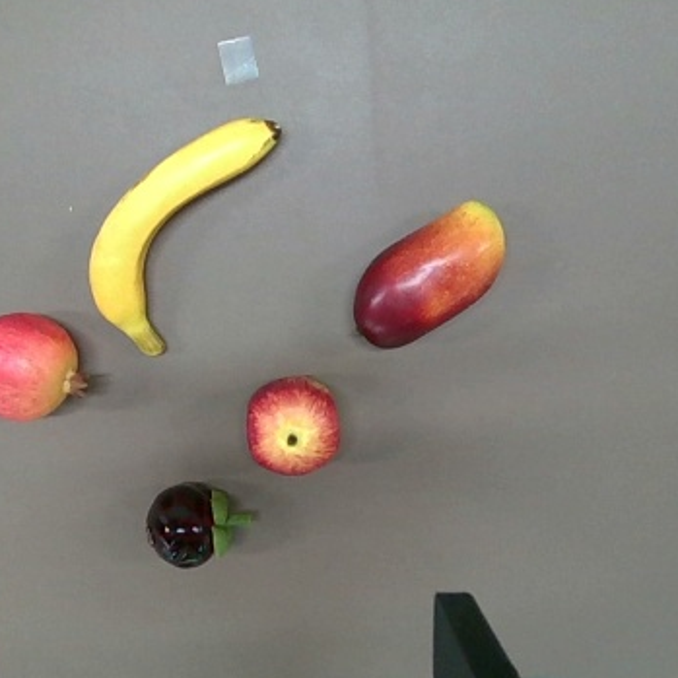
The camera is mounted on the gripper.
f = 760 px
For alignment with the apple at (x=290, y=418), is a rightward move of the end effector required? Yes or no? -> yes
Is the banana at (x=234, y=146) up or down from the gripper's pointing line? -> up
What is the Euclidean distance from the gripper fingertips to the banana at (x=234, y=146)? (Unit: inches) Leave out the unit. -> 15.7
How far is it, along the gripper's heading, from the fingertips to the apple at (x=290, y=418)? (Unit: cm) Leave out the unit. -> 35.3
